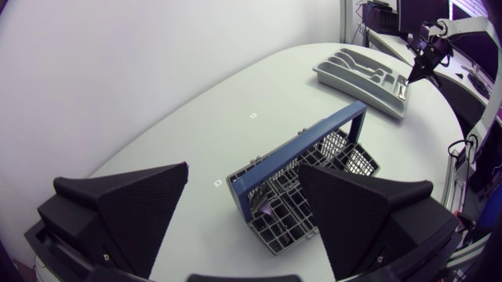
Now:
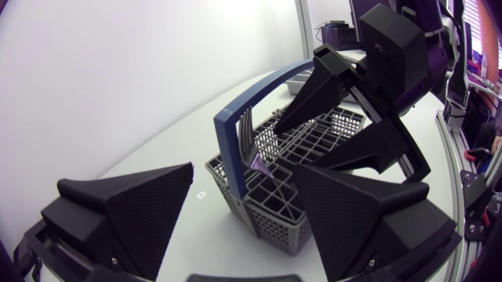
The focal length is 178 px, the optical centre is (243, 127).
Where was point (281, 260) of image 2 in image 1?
[268, 257]
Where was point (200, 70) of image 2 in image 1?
[228, 41]
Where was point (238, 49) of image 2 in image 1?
[271, 20]
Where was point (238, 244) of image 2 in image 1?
[239, 237]
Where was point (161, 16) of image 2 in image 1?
out of view
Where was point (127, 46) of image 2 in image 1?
[148, 22]
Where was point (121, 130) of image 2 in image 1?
[145, 104]
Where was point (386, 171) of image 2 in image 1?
hidden
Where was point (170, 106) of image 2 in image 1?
[195, 79]
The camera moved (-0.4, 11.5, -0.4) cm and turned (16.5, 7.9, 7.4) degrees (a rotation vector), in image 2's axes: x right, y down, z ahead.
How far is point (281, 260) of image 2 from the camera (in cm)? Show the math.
Match in image 1: (268, 257)
Lens distortion: too large to triangulate
Depth ≈ 19.7 cm
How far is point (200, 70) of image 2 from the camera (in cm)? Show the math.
Match in image 1: (228, 41)
Lens distortion: too large to triangulate
Depth ≈ 72.1 cm
